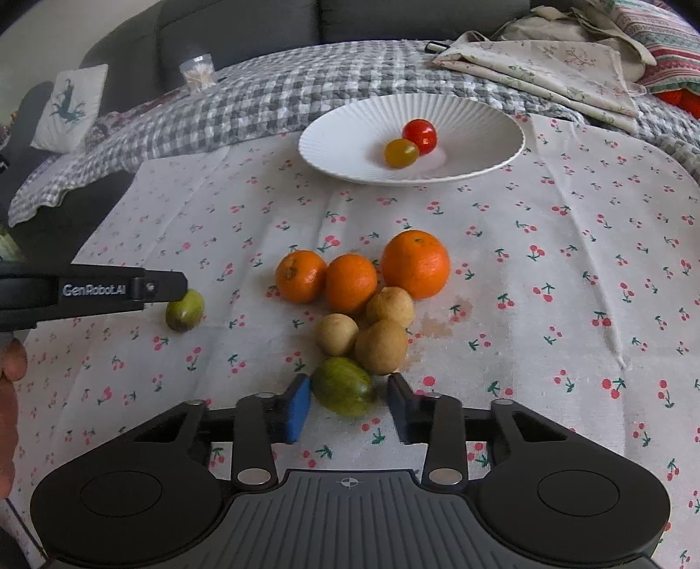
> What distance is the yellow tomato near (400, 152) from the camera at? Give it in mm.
About 273 mm
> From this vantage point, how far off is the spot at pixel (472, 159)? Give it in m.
About 0.263 m
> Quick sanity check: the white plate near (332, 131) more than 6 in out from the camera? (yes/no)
Yes
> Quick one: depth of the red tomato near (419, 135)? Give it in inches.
About 10.9 in
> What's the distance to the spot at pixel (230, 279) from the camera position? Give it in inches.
About 9.6 in
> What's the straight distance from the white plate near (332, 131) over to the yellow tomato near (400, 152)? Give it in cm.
About 8.7 cm
